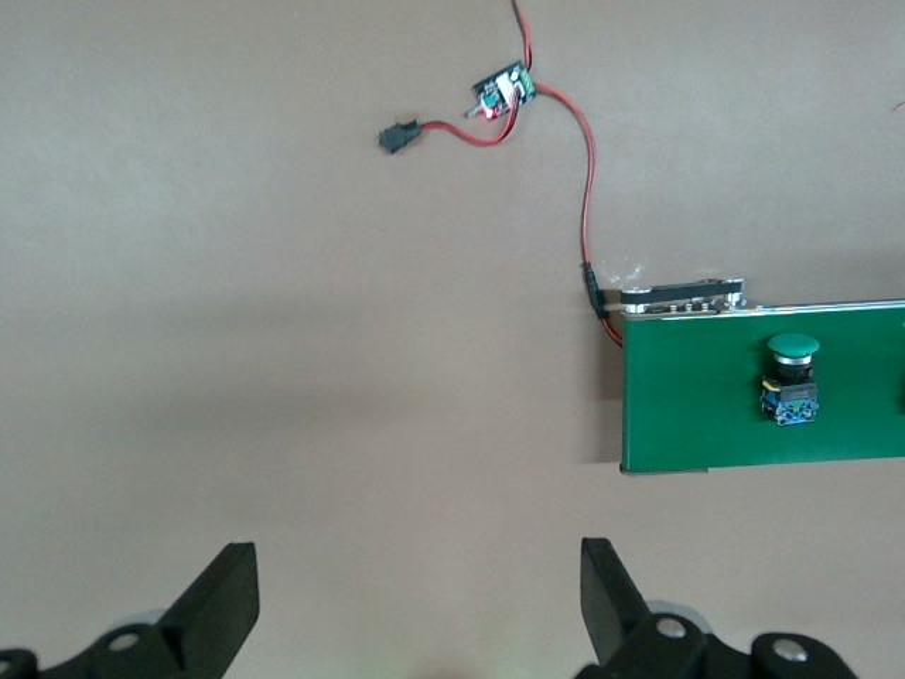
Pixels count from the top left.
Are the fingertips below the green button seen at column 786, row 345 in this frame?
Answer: Yes
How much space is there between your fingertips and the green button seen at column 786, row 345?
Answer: 44.3cm
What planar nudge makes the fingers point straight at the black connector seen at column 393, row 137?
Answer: Left 4.9cm, then up 22.3cm
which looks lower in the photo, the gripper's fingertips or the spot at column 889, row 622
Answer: The spot at column 889, row 622
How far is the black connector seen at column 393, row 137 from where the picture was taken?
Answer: 50.5cm
